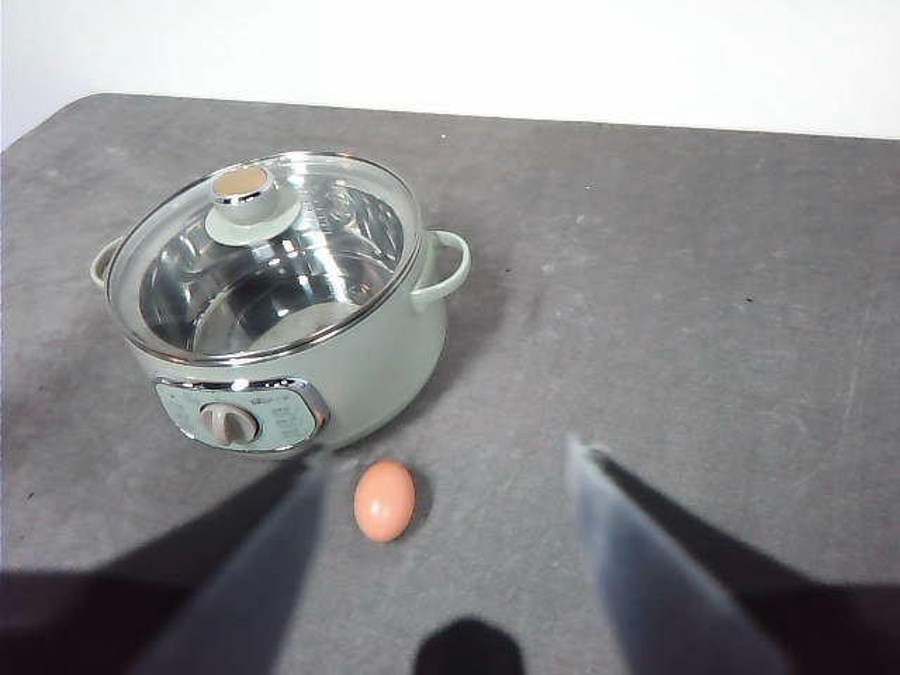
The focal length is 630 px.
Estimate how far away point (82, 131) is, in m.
0.918
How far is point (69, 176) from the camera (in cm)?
83.5
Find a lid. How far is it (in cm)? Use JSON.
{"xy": [279, 249], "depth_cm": 55.3}
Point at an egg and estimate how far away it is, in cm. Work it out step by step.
Pixel: (386, 492)
Edges: (384, 460), (384, 540)
Apparent size = 540 − 460 = 80 px
Physical size ≈ 5.6 cm
Depth = focal length × physical size / apparent size = 630 × 5.6 / 80 = 44.1 cm
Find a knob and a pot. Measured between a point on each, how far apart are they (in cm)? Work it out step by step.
Knob: at (229, 422), depth ≈ 42.9 cm
Pot: at (276, 294), depth ≈ 57.3 cm
Gap across the image ≈ 9.6 cm
Depth gap = 57.3 − 42.9 = 14.4 cm
Distance = √(gap across the image² + depth gap²) = √(9.6² + 14.4²) = 17.3 cm
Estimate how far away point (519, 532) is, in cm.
44.9
